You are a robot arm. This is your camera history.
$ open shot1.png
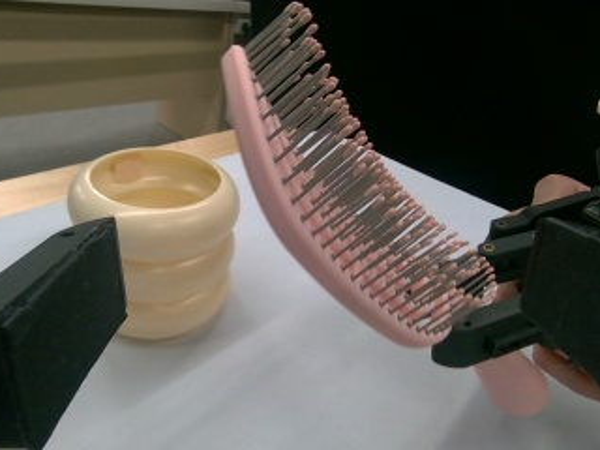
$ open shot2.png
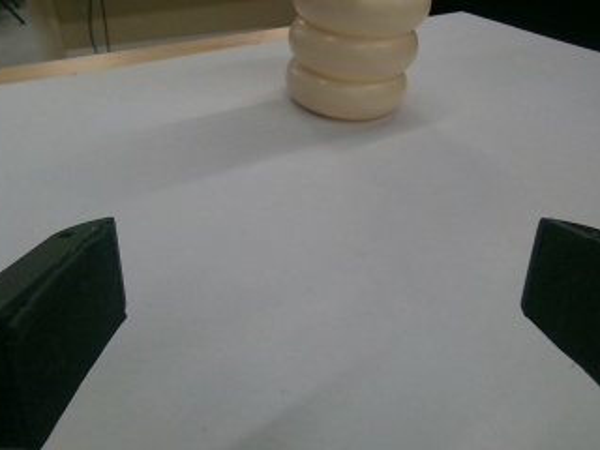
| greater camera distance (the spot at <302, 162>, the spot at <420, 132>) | The spot at <420, 132> |
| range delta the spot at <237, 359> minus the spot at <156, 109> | -15.9 centimeters |
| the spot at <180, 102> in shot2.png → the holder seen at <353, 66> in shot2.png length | 14.5 centimeters |
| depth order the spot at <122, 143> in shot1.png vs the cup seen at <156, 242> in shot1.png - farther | The spot at <122, 143> in shot1.png |
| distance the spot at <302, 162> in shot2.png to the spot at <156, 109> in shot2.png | 13.4 centimeters |
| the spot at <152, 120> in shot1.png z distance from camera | 221.1 centimeters |
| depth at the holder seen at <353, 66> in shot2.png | 29.9 centimeters |
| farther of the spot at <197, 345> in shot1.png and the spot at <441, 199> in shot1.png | The spot at <441, 199> in shot1.png |
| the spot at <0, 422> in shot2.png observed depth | 5.8 centimeters |
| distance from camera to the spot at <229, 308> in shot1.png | 30.4 centimeters |
